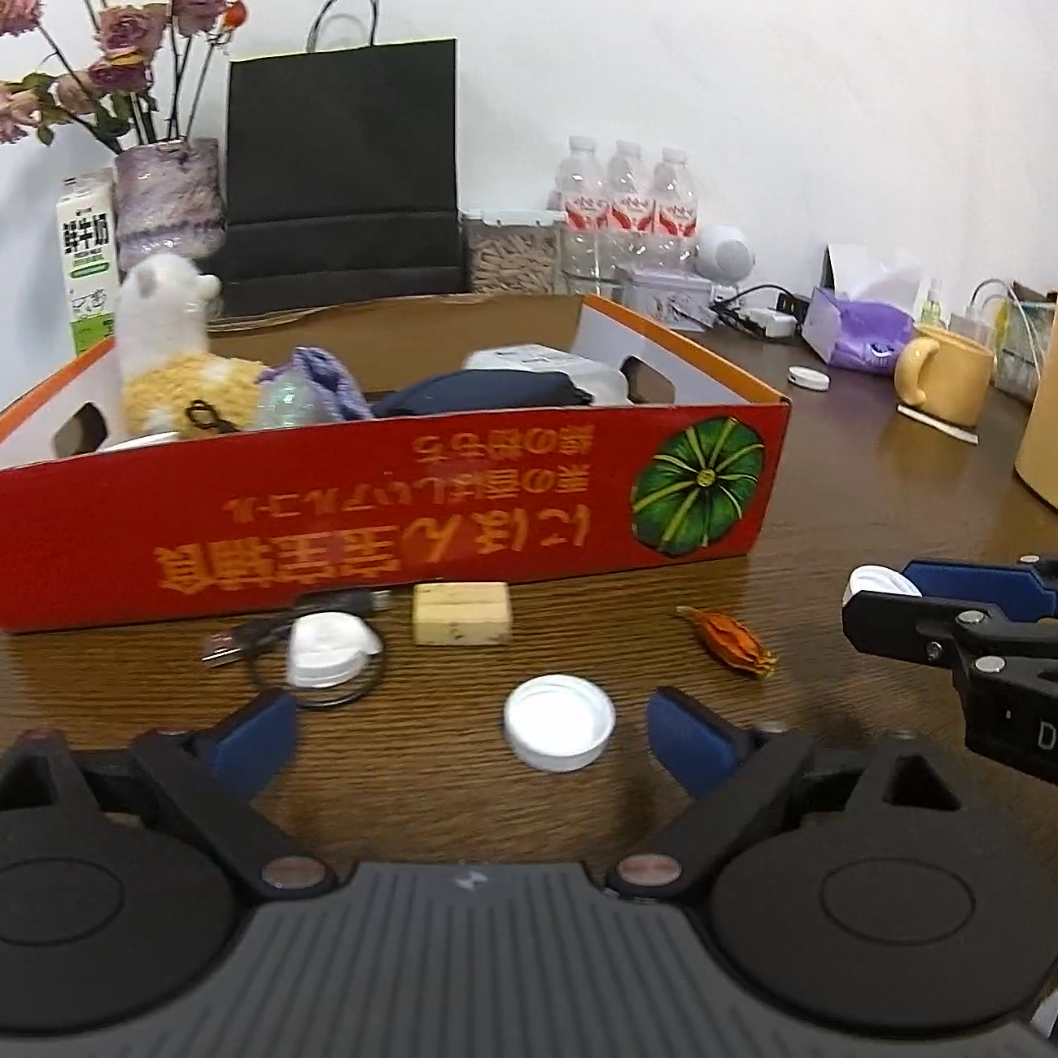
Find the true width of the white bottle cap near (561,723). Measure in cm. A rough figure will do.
3
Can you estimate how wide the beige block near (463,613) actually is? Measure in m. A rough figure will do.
0.02
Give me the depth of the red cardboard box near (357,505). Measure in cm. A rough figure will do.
19
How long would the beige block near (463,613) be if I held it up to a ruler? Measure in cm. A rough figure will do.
3
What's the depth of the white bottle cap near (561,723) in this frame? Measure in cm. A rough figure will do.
16
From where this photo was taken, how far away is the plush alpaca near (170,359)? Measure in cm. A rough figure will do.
29
